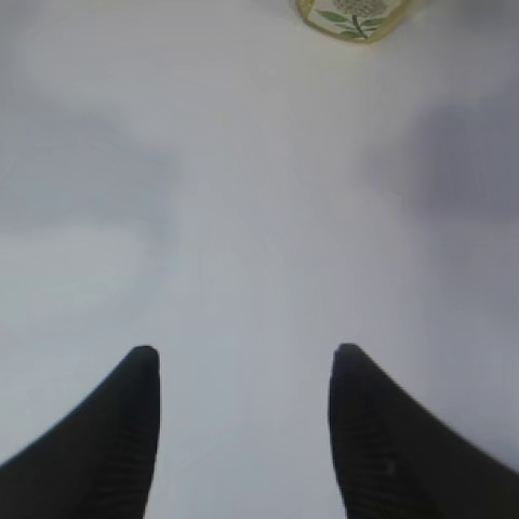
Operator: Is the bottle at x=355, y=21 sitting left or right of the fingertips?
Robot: right
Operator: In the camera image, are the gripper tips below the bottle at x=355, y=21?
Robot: yes
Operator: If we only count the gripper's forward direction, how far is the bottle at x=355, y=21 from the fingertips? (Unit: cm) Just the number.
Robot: 21.9
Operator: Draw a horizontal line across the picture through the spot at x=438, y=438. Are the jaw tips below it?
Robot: no
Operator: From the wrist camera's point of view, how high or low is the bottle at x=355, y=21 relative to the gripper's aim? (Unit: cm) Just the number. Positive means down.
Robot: -8.0
